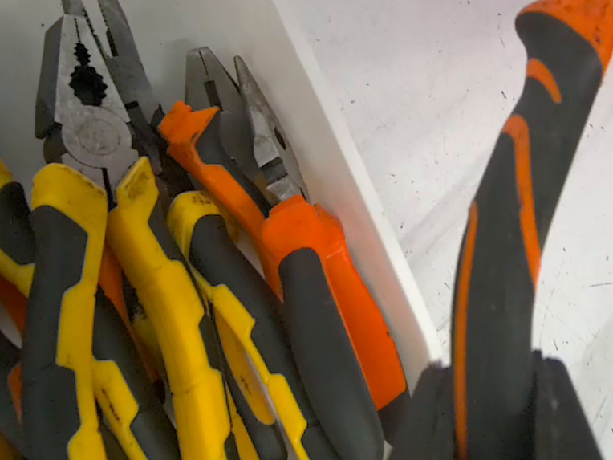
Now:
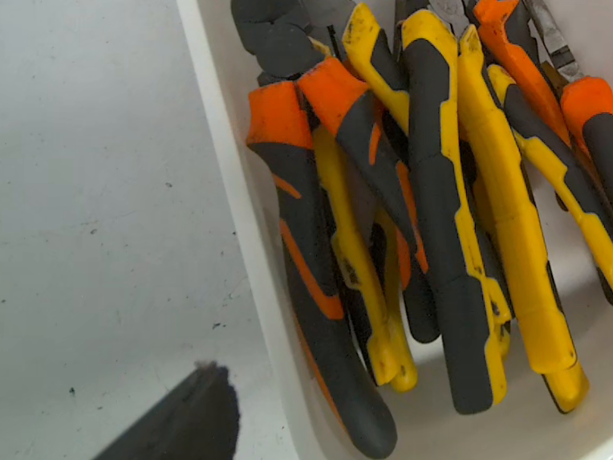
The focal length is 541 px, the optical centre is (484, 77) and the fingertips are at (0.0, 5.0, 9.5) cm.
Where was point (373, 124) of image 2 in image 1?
out of view
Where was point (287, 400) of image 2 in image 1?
out of view
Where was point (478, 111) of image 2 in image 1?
[143, 270]
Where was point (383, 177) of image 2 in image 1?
out of view
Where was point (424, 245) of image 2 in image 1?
out of view
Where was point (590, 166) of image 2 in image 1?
[284, 315]
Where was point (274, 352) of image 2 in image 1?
out of view
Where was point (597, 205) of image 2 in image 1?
[286, 363]
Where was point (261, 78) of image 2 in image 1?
out of view
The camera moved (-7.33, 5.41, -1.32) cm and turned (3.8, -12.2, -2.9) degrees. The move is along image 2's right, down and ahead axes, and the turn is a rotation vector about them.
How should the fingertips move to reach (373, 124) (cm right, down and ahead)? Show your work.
Match in image 1: out of view, so can't triangulate
Estimated depth ~ 18.5 cm
Right of the camera = (x - centre x) * depth / focal length = (373 - 484) * 18.5 / 541 = -3.8 cm
Down from the camera = (y - centre y) * depth / focal length = (124 - 77) * 18.5 / 541 = 1.6 cm
Offset = (right, down, depth) - fingertips = (-3.8, 1.6, 18.5) - (0.0, 5.0, 9.5) = (-3.8, -3.4, 9.0) cm
Between the fingers? no
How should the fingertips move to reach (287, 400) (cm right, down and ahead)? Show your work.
Match in image 1: out of view, so can't triangulate
Estimated depth ~ 14.7 cm
Right of the camera ~ -5.4 cm
Down from the camera ~ 8.2 cm
Offset = (right, down, depth) - fingertips = (-5.4, 8.2, 14.7) - (0.0, 5.0, 9.5) = (-5.4, 3.2, 5.2) cm
Between the fingers? no
